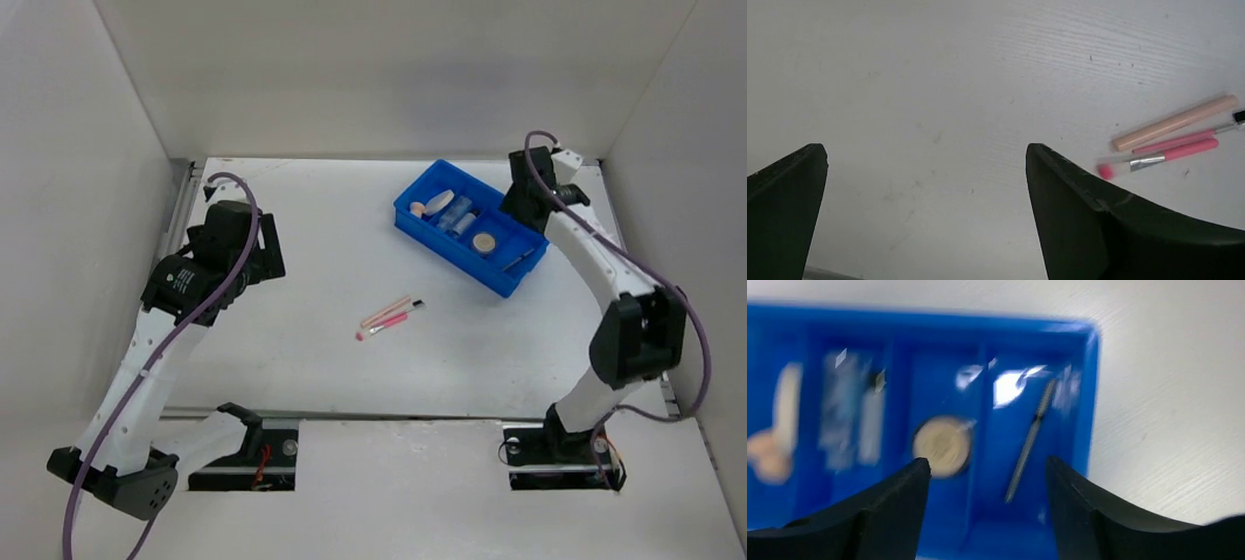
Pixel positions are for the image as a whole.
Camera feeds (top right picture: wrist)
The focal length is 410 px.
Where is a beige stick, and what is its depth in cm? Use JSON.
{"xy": [1174, 123], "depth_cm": 41.2}
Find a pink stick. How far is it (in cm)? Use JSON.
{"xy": [1174, 153], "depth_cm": 41.1}
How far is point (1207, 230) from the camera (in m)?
0.07
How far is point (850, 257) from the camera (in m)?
0.42
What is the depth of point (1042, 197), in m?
0.13
